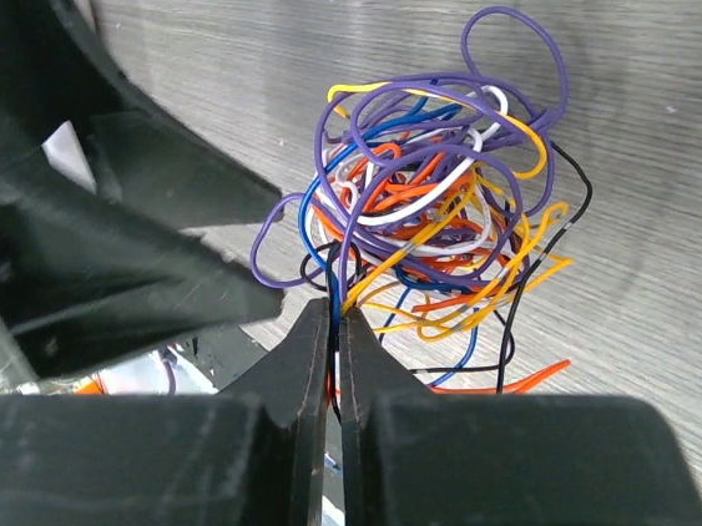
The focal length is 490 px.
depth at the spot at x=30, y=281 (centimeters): 14
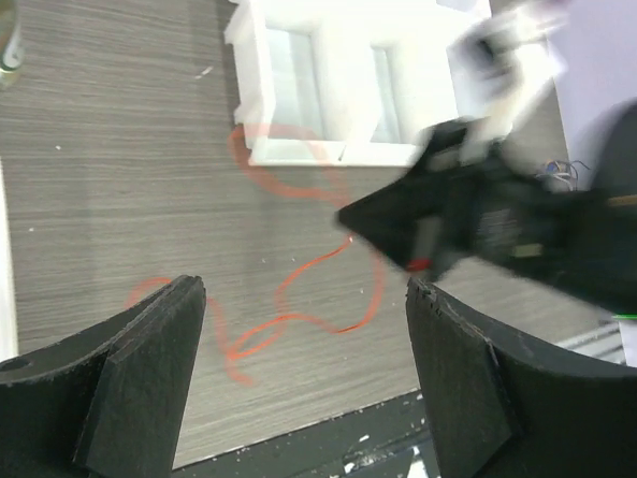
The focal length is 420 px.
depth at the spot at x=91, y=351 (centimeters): 8
